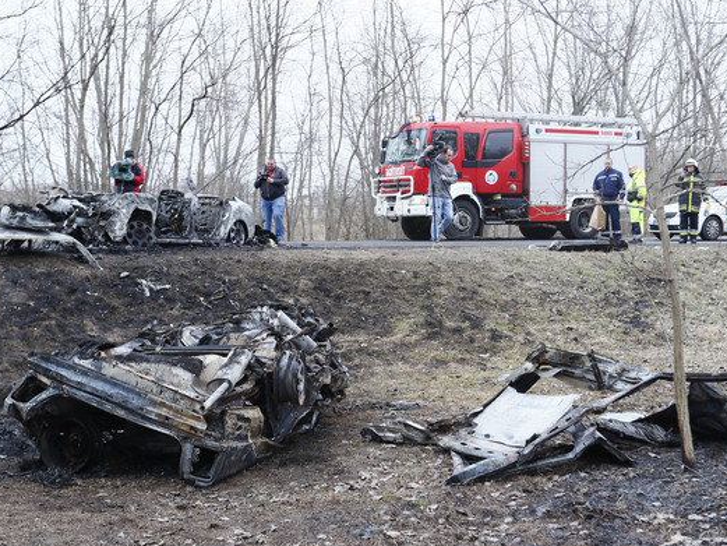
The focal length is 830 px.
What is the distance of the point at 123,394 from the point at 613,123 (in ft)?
60.9

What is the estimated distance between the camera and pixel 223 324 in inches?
320

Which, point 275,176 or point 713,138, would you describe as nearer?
point 713,138

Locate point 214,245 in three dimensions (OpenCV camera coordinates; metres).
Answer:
(-2.75, -0.52, 15.33)

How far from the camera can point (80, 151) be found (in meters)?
29.3

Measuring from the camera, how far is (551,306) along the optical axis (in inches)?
555

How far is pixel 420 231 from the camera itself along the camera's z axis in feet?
68.2

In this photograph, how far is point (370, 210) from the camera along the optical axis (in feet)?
104

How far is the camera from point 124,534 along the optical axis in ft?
16.6

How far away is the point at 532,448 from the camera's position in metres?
5.71

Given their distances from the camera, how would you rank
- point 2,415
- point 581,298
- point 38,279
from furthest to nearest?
1. point 581,298
2. point 38,279
3. point 2,415

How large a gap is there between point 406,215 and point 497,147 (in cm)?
287

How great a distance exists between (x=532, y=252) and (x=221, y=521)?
12.0 metres

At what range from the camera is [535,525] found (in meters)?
4.71

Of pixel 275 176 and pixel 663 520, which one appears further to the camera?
pixel 275 176

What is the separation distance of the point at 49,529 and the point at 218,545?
45.4 inches

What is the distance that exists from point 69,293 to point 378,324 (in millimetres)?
4451

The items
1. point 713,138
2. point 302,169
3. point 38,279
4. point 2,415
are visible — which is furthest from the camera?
point 302,169

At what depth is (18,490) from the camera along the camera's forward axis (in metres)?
6.19

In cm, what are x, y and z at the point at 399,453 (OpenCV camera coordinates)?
(30, 150, 686)

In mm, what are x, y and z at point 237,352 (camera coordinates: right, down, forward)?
(-984, 624, 6515)

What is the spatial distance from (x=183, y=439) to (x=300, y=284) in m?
7.26

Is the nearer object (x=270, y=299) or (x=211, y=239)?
(x=270, y=299)
